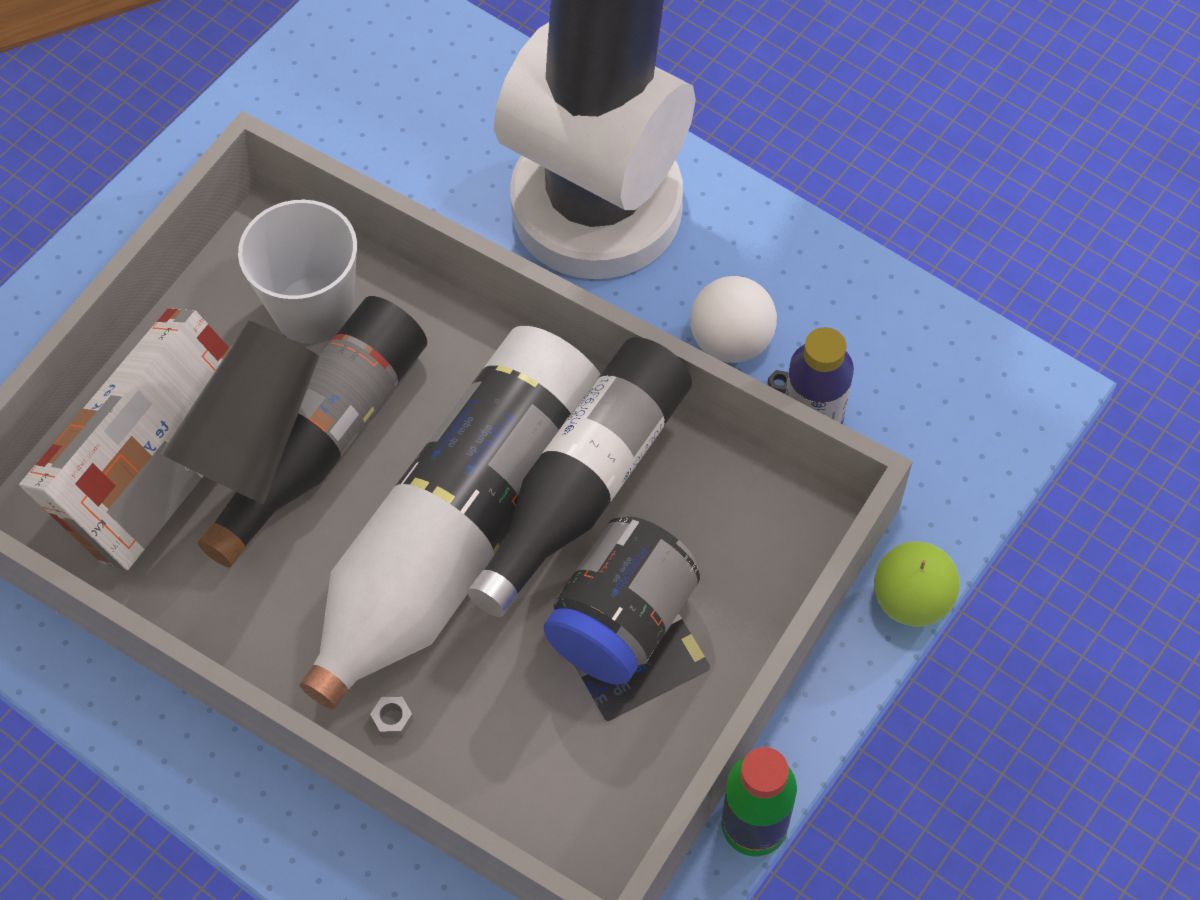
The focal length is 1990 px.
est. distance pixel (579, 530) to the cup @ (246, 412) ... 0.25 m
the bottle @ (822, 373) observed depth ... 1.45 m
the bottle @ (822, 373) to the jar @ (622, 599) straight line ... 0.23 m
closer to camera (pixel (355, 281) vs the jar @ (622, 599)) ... The jar @ (622, 599)
